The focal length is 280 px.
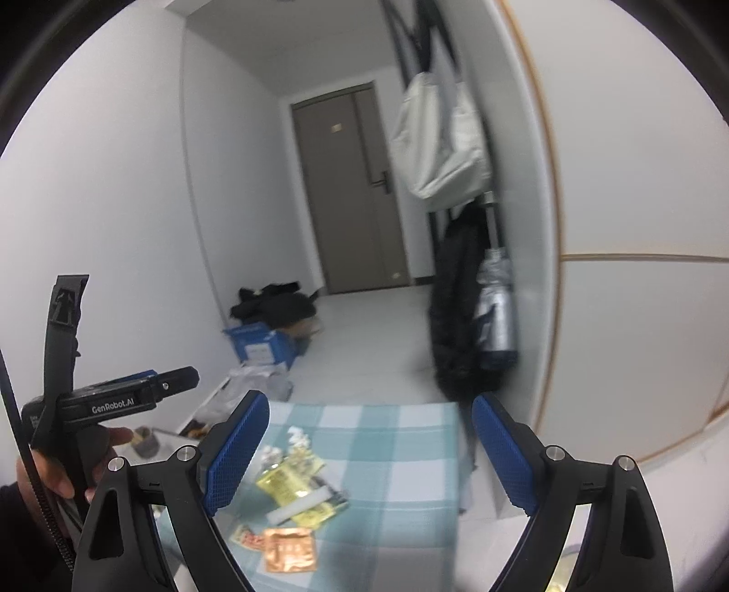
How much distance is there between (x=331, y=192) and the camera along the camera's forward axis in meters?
2.382

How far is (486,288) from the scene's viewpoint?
0.482 meters

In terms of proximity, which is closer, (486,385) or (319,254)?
(486,385)

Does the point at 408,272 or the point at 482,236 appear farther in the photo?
the point at 408,272

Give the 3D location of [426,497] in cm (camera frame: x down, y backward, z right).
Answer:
(23.3, -30.2, 7.0)

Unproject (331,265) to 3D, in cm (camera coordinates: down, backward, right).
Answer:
(-48.4, -266.4, -39.5)

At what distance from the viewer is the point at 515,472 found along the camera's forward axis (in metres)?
0.069

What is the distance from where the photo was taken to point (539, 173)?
27.1 cm

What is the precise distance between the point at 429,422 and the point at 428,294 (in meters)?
1.902

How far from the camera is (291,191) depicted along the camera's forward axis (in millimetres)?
2297

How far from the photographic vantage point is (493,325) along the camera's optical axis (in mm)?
466

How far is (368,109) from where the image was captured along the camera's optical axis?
6.616ft

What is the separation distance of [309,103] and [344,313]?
2039 millimetres

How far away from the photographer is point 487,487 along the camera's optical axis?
2.154ft

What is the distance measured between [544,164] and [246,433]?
381mm

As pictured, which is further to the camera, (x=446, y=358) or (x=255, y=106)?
(x=255, y=106)

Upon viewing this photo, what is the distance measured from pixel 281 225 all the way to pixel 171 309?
51.59 inches
